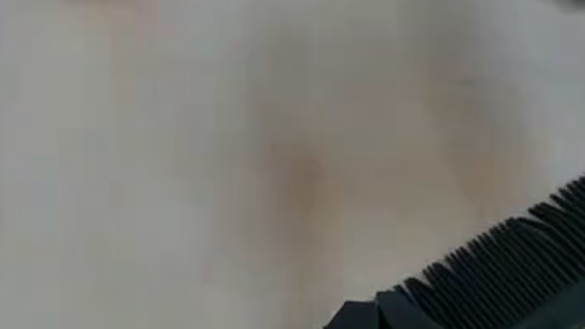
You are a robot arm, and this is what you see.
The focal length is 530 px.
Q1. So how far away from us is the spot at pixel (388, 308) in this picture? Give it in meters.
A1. 0.094 m

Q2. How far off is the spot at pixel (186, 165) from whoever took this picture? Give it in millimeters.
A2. 138 mm

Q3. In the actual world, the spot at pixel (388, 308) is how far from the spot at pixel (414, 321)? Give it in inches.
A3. 0.3 in

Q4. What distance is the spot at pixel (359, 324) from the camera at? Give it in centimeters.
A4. 8.6 cm

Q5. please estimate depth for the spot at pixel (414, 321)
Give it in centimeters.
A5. 8.7 cm

